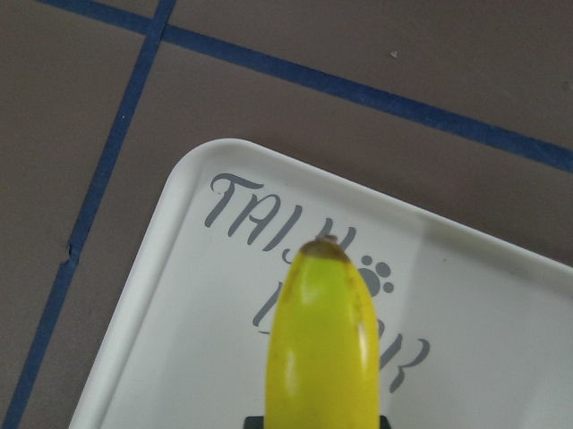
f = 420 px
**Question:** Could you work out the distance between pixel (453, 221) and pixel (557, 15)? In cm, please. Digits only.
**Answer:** 10.7

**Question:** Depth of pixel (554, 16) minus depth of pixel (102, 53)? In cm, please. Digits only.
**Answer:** -4.4

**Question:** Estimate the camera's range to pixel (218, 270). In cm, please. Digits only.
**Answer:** 21.3

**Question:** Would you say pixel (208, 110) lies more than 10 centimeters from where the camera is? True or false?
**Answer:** true

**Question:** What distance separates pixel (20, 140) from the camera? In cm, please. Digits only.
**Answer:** 24.3

